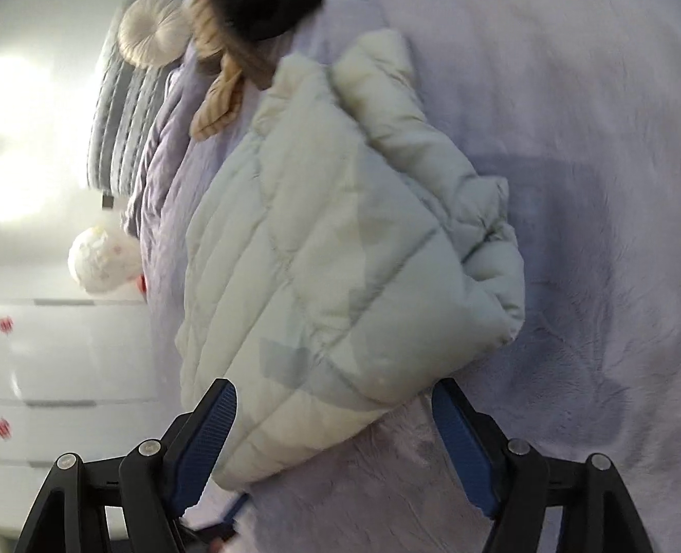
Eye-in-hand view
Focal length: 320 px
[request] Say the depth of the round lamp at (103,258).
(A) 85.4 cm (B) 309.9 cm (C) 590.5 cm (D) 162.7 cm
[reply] (D) 162.7 cm
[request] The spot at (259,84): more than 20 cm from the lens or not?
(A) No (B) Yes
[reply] (B) Yes
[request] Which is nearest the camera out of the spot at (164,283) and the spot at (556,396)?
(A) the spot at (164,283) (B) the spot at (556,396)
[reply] (B) the spot at (556,396)
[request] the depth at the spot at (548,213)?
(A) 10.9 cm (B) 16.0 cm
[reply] (A) 10.9 cm
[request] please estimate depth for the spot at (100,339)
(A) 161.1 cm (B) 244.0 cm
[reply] (A) 161.1 cm
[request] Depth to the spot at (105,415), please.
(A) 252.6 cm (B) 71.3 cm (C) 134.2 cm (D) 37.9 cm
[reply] (C) 134.2 cm
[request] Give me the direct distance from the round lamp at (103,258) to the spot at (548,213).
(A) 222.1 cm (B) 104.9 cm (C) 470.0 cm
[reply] (A) 222.1 cm
